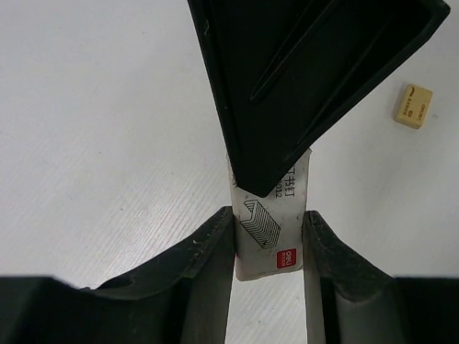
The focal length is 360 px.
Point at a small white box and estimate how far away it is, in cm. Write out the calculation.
Location: (267, 257)
Edges: (235, 217), (304, 213)
Apparent size = √((304 - 235)² + (217 - 213)²) = 69 px
Real size ≈ 2.6 cm
Depth = focal length × real size / apparent size = 360 × 2.6 / 69 = 13.6 cm
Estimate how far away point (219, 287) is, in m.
0.11
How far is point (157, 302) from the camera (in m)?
0.06
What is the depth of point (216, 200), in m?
0.30
